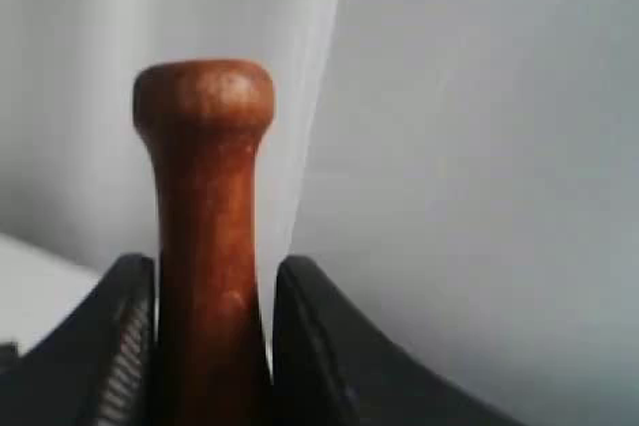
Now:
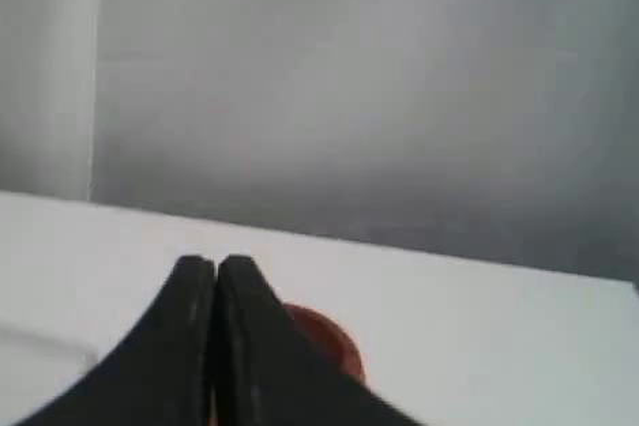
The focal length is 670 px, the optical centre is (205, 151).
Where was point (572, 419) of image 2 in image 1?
out of view
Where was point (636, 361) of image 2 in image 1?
out of view
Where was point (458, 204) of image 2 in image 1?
out of view
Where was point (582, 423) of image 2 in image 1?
out of view
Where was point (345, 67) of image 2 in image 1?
out of view
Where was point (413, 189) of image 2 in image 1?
out of view
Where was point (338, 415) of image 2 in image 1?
on the gripper
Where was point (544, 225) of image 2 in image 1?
out of view
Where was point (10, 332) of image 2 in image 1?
out of view
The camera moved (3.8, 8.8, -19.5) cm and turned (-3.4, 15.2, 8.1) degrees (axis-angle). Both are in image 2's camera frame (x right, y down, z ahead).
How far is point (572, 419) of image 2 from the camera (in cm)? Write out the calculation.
Match in image 1: out of view, so can't triangulate
Estimated depth ~ 49.2 cm
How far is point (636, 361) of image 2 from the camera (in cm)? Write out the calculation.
Match in image 1: out of view, so can't triangulate
Estimated depth ~ 56.2 cm
